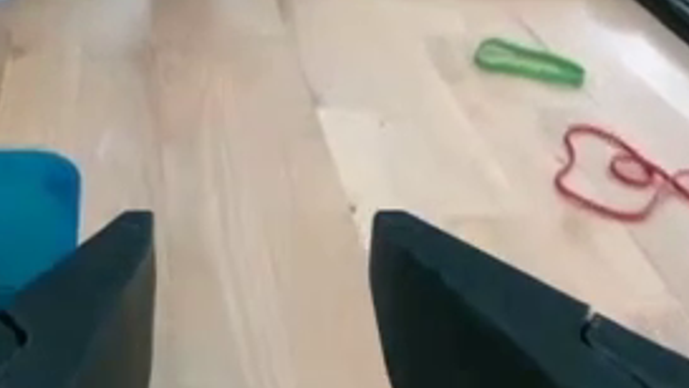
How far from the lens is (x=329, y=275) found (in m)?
0.38

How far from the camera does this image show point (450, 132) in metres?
0.50

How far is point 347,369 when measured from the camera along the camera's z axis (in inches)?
13.47

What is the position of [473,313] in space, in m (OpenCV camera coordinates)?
(0.011, 0.011, 0.082)

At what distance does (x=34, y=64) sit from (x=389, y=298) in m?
0.43

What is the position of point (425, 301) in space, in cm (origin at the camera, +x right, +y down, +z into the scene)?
(0.8, 1.1, 9.2)

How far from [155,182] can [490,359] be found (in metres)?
0.35

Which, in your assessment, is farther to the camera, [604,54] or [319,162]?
[604,54]

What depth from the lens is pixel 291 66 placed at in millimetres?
524

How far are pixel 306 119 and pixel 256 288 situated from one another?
0.466 feet

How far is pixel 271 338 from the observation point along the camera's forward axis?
347 mm

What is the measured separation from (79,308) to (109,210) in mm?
325

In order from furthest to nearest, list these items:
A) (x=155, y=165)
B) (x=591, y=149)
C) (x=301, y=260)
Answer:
(x=591, y=149) → (x=155, y=165) → (x=301, y=260)

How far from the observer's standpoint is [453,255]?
9.5cm

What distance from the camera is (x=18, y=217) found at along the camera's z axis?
0.32 metres

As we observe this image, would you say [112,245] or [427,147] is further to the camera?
[427,147]

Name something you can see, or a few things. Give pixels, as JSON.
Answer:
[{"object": "green band", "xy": [528, 59]}, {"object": "red band", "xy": [637, 172]}]

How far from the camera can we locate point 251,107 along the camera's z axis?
0.48m
